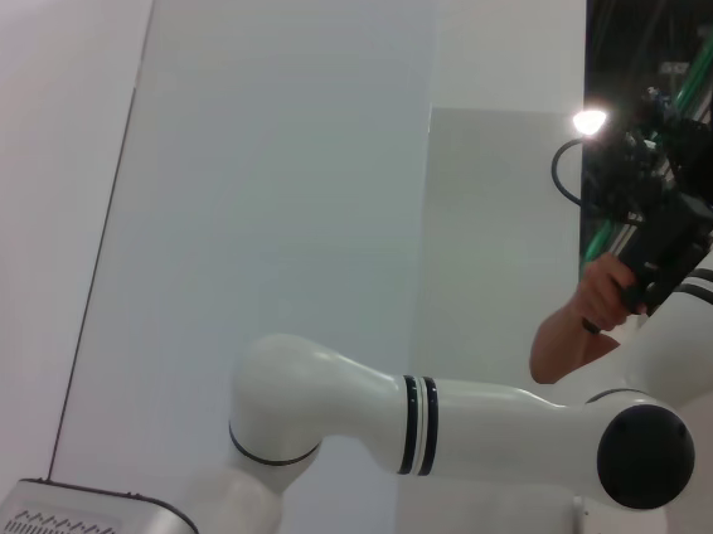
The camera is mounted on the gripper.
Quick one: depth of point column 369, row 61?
104.7 cm
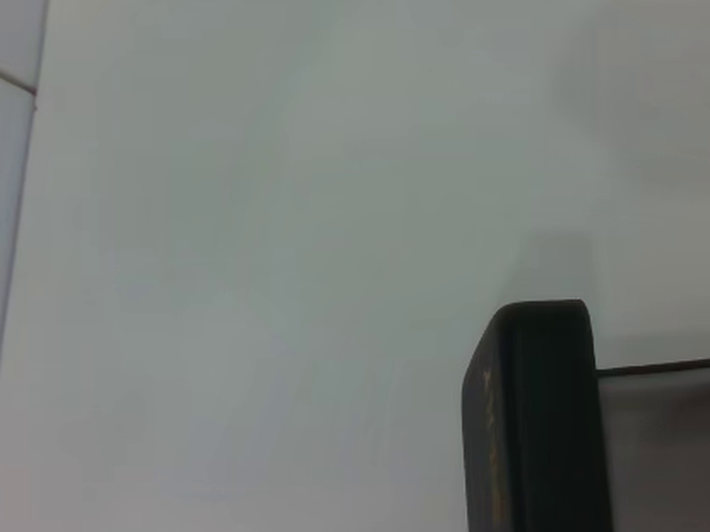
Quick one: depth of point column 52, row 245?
42.0 cm
